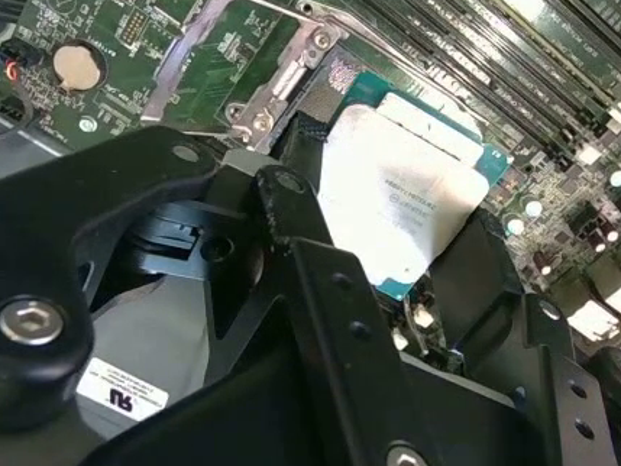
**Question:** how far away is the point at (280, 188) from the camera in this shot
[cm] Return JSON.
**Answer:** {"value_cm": 11.1}

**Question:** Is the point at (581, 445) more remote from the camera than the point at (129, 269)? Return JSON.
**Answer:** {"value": false}

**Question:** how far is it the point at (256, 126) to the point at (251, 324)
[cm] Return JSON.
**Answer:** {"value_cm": 17.5}

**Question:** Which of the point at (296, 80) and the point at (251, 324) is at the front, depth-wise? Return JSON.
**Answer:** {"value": "point at (251, 324)"}

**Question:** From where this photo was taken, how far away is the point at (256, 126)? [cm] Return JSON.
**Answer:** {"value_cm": 25.9}

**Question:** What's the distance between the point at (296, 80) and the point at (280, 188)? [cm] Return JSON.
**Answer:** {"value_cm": 14.7}

